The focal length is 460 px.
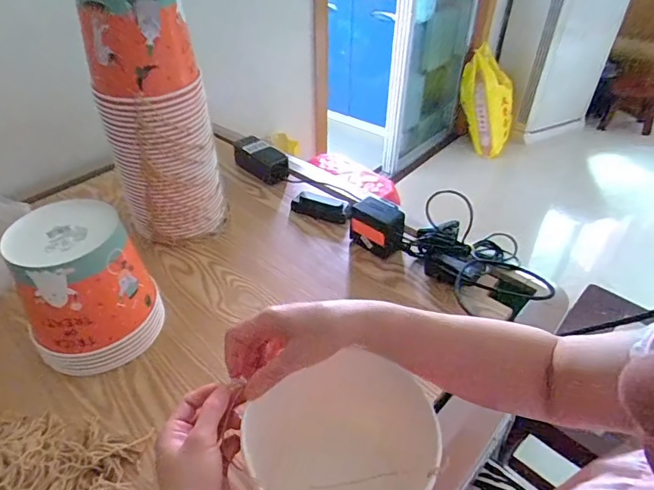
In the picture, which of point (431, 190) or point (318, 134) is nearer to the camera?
point (318, 134)

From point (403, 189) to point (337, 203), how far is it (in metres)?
1.769

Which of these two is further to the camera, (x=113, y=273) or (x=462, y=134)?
(x=462, y=134)

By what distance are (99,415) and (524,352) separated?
18.37 inches

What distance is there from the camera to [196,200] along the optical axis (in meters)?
0.734

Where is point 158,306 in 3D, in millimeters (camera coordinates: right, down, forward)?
(-235, 86, 622)

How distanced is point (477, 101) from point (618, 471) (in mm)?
2251

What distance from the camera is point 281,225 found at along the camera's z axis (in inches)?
31.83

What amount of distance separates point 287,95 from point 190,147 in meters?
1.286

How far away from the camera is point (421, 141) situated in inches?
95.30

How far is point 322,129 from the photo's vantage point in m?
2.136

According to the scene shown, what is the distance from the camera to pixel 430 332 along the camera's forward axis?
16.88 inches

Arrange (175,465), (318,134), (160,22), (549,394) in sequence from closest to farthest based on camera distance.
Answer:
(175,465), (549,394), (160,22), (318,134)

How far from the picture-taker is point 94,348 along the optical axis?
53.8 cm

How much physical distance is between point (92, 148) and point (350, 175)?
66.7cm

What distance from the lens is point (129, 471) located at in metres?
0.470

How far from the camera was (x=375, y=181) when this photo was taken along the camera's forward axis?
1.219 meters

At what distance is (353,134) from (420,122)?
0.487 m

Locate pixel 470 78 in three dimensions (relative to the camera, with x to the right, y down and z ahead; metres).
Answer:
(0.681, -0.799, 2.245)

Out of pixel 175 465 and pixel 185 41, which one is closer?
pixel 175 465

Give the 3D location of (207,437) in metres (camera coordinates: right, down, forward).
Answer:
(-0.093, 0.150, 0.350)

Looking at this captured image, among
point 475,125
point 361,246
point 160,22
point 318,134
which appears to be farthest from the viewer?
point 475,125

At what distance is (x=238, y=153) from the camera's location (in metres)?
0.914
